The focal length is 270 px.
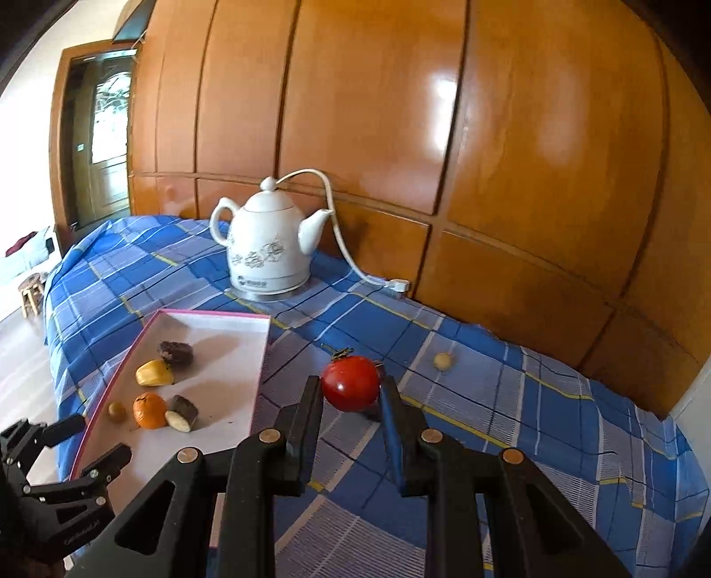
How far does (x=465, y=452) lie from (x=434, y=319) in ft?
1.376

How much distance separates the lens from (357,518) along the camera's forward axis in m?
0.196

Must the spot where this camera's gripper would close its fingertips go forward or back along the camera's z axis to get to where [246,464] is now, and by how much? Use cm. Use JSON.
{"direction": "back", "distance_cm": 6.7}

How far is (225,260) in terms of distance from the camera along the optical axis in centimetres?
53.9

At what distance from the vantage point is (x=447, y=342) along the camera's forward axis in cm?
42.3

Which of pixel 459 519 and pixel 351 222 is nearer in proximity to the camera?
pixel 459 519

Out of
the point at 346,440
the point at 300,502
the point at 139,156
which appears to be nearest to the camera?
the point at 300,502

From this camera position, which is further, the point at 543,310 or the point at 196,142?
the point at 196,142

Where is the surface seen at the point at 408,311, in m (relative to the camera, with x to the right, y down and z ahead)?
(0.104, 0.001, 0.481)

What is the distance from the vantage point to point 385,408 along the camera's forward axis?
0.319ft

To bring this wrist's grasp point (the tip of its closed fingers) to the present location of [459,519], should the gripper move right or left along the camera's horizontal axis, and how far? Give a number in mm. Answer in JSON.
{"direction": "right", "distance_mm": 23}

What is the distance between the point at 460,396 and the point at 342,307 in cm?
23.8

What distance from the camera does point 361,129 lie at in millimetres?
427

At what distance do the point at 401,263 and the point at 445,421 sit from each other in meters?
0.315

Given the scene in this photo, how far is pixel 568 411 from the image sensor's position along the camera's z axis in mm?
312

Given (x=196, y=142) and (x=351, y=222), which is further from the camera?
(x=196, y=142)

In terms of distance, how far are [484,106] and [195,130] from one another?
2.670ft

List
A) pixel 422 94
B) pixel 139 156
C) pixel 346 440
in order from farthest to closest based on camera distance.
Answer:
1. pixel 139 156
2. pixel 422 94
3. pixel 346 440

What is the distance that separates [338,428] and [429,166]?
0.421 m

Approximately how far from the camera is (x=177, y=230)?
68.3 cm

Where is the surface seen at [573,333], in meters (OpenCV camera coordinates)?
(0.417, 0.042, 0.385)

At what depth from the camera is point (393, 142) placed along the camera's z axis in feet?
1.358

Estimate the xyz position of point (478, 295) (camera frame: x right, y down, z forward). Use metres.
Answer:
(0.237, -0.027, 0.465)

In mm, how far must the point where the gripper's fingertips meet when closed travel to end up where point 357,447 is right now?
170

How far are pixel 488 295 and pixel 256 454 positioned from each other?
1.579 ft

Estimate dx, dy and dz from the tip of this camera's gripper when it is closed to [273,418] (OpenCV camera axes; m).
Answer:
(-0.084, 0.080, 0.143)

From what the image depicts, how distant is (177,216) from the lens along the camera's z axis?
79.2 centimetres
